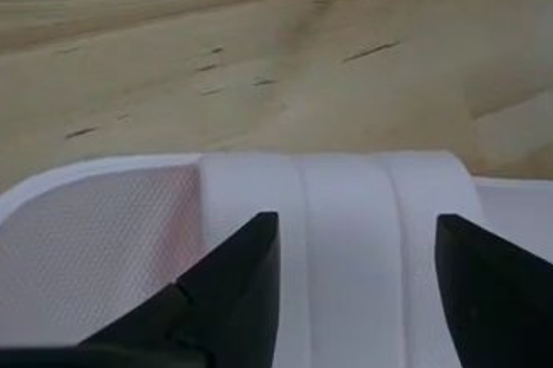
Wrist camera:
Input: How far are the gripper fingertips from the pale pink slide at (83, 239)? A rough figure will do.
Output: roughly 3 inches
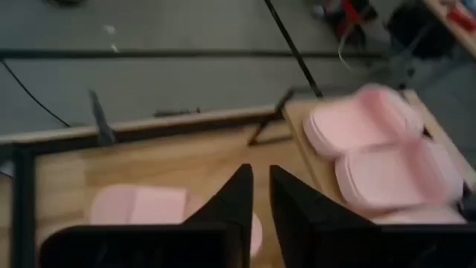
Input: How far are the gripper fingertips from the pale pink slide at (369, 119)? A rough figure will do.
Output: roughly 14 inches
